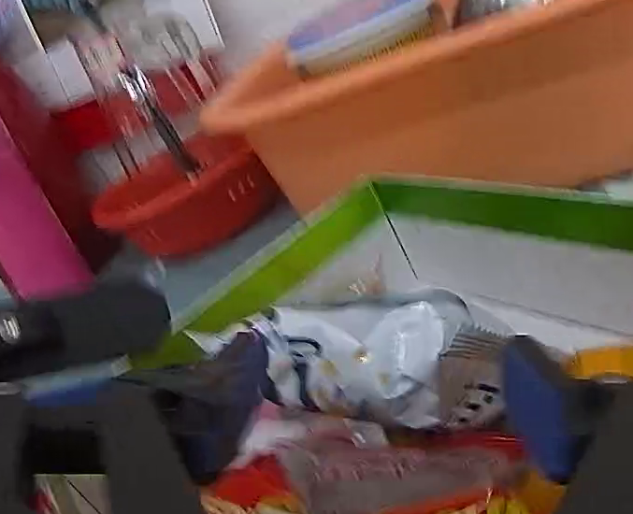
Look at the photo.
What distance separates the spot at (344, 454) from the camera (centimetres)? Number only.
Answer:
17.1
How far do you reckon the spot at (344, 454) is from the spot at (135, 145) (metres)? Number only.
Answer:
0.501
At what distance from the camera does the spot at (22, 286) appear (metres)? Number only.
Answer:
0.542
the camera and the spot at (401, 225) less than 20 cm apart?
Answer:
no
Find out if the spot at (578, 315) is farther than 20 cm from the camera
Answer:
yes
